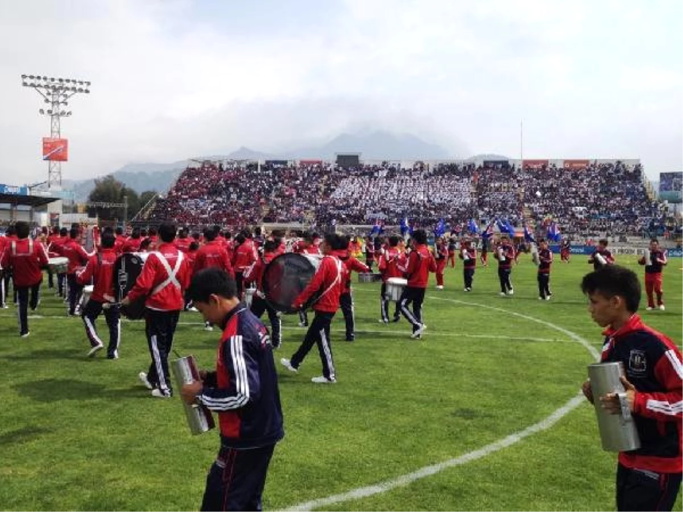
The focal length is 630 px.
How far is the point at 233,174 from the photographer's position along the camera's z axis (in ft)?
262

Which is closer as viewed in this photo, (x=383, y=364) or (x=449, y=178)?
(x=383, y=364)

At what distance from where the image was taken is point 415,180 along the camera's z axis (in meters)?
78.2

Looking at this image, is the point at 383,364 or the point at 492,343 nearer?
the point at 383,364

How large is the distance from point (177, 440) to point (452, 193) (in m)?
69.5

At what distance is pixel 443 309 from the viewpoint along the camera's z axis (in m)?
17.7

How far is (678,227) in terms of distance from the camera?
59.7 meters

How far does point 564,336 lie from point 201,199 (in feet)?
212

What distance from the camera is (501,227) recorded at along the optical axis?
4297 cm

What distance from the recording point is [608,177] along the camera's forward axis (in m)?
74.1

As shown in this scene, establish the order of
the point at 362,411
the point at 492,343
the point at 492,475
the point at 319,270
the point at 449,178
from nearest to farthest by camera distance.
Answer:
the point at 492,475 < the point at 362,411 < the point at 319,270 < the point at 492,343 < the point at 449,178

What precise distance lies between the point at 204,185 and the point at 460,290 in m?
58.7

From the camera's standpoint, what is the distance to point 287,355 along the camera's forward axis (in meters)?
11.2

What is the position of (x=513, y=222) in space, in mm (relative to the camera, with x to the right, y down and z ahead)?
(17094, -3362, 62500)

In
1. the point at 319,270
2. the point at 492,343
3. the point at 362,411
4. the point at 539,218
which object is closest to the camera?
the point at 362,411

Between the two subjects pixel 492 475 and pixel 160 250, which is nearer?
pixel 492 475

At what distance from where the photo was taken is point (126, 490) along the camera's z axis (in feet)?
17.3

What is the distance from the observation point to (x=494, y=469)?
19.2ft

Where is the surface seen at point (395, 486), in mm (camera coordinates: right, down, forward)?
(470, 1989, 5438)

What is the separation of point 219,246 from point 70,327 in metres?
3.68

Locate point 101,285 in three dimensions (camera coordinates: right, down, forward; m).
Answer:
(-4.06, 0.50, 10.62)

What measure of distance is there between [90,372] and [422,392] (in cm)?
490

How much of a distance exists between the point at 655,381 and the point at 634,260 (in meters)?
43.7
